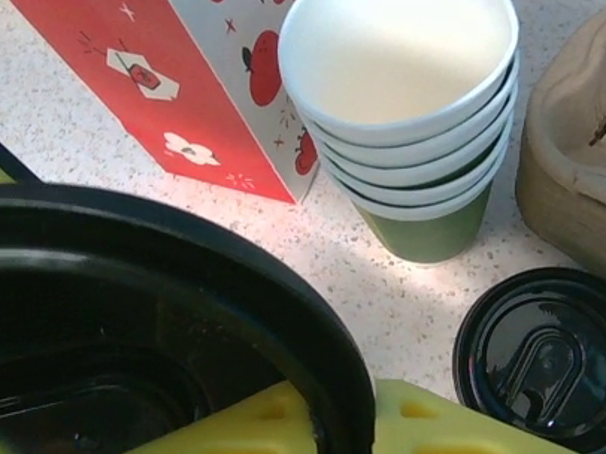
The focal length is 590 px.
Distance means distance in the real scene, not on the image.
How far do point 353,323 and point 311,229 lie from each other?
0.069m

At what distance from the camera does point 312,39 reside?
225 millimetres

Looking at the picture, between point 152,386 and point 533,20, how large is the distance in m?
0.396

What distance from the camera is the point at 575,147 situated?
0.892 ft

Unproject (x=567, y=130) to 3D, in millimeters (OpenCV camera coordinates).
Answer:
(122, -44, 261)

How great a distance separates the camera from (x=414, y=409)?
81 millimetres

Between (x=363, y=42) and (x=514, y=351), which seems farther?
(x=514, y=351)

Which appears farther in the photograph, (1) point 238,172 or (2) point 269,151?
(1) point 238,172

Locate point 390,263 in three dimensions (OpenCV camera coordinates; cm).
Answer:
(5.4, 2.2, 35.8)

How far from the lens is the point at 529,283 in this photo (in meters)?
0.264

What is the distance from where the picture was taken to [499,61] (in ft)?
0.646

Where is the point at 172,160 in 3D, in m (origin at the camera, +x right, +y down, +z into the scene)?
(-0.087, -0.045, 0.394)

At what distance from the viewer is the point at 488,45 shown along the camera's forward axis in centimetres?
20.5

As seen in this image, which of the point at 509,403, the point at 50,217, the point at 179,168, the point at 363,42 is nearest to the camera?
the point at 50,217

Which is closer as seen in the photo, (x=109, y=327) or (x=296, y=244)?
(x=109, y=327)

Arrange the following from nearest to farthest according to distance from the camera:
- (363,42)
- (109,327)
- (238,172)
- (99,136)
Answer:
(109,327) → (363,42) → (238,172) → (99,136)

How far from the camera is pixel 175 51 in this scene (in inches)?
10.28

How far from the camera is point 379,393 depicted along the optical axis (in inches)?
3.32

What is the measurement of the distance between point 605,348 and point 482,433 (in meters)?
0.227

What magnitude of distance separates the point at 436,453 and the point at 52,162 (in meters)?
0.453

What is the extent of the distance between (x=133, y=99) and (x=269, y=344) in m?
0.283

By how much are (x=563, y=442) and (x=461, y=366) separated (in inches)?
2.29

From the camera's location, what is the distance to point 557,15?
0.395m
